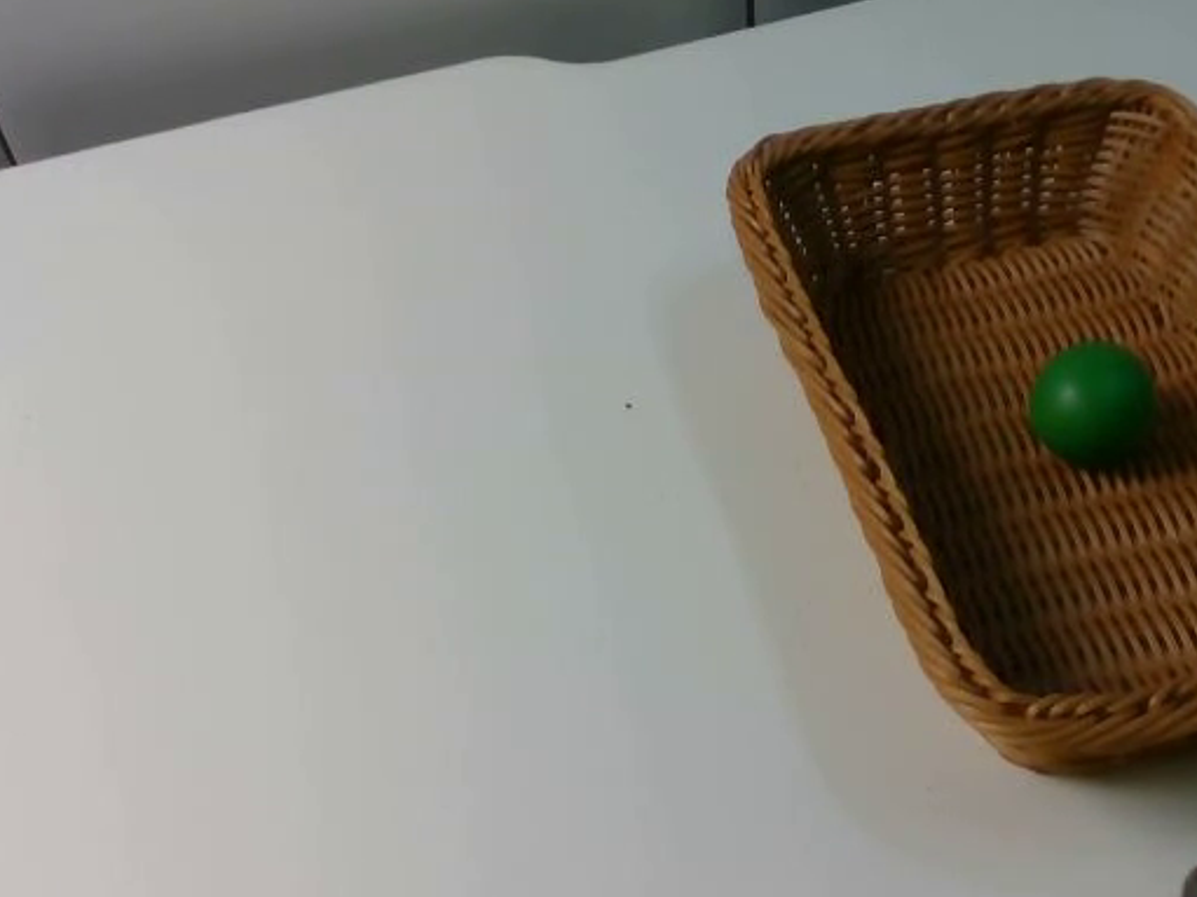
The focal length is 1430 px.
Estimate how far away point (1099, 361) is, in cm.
50.7
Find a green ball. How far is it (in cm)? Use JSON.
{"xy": [1092, 408], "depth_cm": 50.2}
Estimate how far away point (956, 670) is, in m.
0.41
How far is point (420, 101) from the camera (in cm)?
71.5
